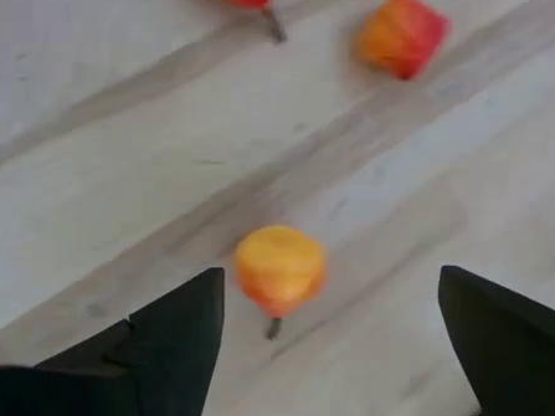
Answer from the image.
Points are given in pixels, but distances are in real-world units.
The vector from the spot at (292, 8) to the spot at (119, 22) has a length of 58 millimeters.
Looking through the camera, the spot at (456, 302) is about 94 millimeters away.
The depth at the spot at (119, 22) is 125 millimeters.
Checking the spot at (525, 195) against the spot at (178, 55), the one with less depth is the spot at (178, 55).
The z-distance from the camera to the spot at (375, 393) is 185 millimeters.
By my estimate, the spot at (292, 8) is 142 millimeters from the camera.
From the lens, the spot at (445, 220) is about 183 millimeters away.
